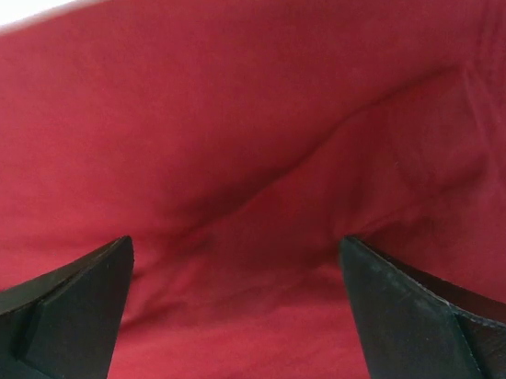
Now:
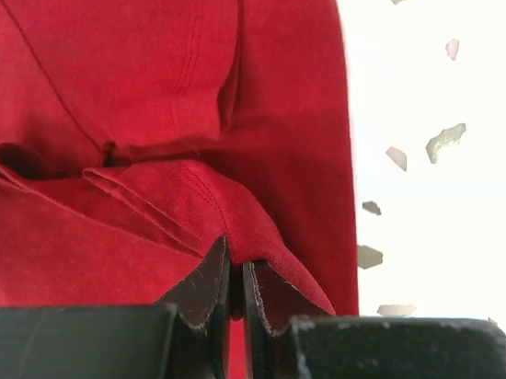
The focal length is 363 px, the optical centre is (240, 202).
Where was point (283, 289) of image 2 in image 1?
on the gripper
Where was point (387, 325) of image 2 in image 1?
on the gripper
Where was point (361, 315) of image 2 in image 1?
on the gripper
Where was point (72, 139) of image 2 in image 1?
out of view
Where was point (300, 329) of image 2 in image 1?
on the gripper
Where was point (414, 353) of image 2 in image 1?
on the gripper
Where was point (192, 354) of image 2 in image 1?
on the gripper
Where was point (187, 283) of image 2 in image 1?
on the gripper
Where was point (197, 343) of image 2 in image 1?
on the gripper
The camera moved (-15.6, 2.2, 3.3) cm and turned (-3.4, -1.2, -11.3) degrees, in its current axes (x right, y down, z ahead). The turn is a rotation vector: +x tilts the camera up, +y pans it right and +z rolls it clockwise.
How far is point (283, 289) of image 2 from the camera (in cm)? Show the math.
In image 1: it moves with the camera, so can't triangulate
Estimated depth ≈ 9.1 cm
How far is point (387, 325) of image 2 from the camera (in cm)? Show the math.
In image 1: it moves with the camera, so can't triangulate
Estimated depth ≈ 3.3 cm
